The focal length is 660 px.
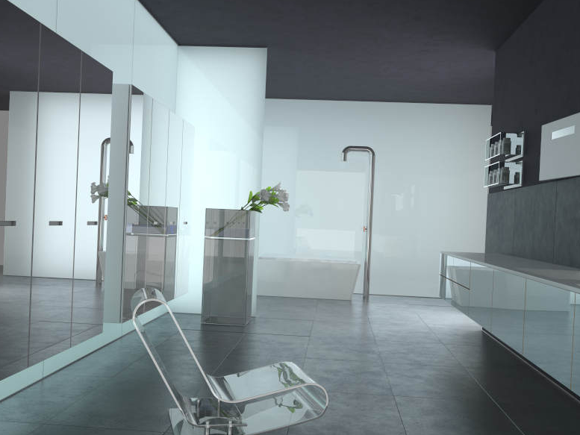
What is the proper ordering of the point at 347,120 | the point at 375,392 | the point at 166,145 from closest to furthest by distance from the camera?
the point at 375,392 < the point at 166,145 < the point at 347,120

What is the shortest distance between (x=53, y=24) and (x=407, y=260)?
8986 mm

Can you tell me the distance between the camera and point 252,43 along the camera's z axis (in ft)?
30.0

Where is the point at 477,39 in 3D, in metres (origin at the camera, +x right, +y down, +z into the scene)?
(2.39, -2.26, 8.51)

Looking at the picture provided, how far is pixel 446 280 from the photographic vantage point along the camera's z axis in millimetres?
7724

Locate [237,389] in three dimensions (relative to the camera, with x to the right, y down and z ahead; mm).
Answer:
(-346, 1141, 4352)

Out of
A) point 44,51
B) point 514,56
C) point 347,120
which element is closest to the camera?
point 44,51

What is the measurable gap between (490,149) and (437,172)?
482cm

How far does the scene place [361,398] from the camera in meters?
5.20

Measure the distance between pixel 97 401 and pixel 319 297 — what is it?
7324 mm

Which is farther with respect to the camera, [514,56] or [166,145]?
[514,56]

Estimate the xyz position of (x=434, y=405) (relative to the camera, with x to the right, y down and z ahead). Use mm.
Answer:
(1113, 1454, 5095)

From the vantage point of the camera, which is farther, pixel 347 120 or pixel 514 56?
pixel 347 120

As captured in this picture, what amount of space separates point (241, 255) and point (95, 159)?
3462 mm

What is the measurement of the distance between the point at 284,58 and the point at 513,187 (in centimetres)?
400

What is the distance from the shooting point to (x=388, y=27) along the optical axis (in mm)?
8122

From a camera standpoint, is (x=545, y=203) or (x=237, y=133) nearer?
(x=545, y=203)

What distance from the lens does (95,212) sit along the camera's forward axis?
5.30m

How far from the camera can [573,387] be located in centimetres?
354

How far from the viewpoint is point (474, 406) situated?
5128 mm

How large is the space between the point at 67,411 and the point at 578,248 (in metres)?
4.22

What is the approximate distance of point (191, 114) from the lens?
30.6 ft

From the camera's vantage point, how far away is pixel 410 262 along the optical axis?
12.9 meters
